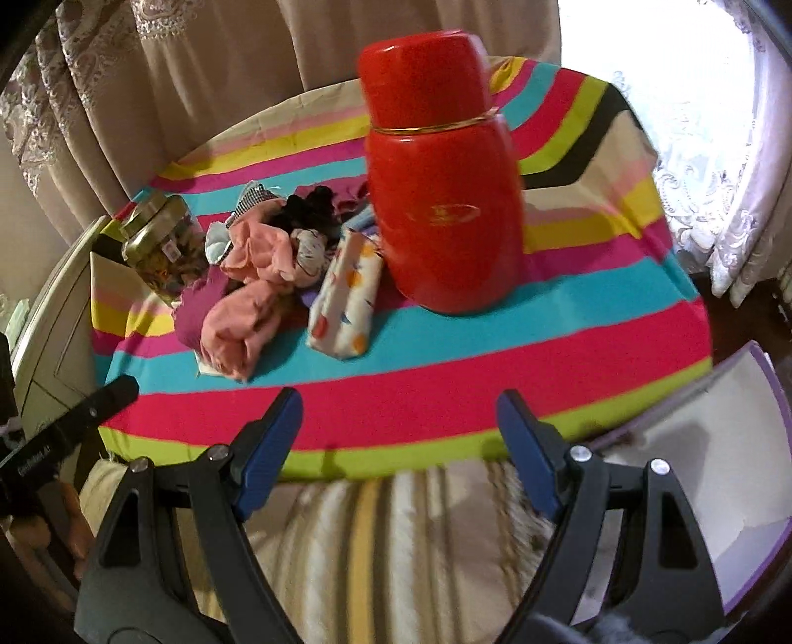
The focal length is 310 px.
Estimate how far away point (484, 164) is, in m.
0.179
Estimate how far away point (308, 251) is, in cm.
29.9
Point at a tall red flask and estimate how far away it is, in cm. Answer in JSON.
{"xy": [441, 188], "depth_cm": 18.9}
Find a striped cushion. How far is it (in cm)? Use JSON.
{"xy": [376, 545], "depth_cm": 13.3}
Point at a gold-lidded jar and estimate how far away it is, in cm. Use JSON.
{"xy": [164, 243], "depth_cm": 33.5}
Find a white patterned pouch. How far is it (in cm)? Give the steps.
Pixel: (347, 302)
Edge pixels: (333, 357), (357, 231)
Size in pixels = √((357 − 333)² + (357 − 231)²) = 128 px
Real size ≈ 11.9 cm
Depth = focal length × real size ÷ size in pixels = 310 × 11.9 ÷ 128 = 28.8 cm
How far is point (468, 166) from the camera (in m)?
0.179
